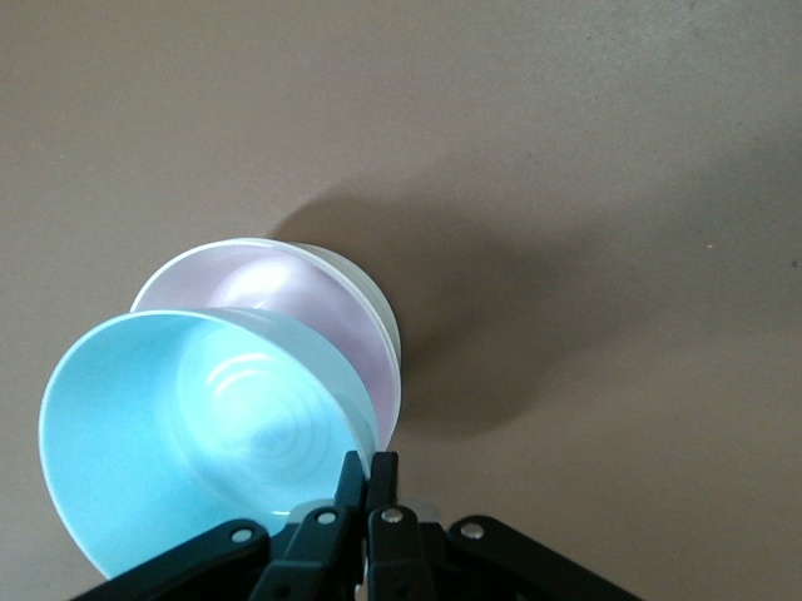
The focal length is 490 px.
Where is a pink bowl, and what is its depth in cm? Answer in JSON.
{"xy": [287, 282], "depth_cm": 22.4}
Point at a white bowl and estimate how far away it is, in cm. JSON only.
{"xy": [385, 328], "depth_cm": 21.2}
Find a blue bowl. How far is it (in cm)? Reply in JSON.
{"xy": [188, 426], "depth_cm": 19.6}
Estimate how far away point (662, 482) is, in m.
0.218
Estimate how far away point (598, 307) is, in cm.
20.3
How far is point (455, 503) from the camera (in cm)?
24.6
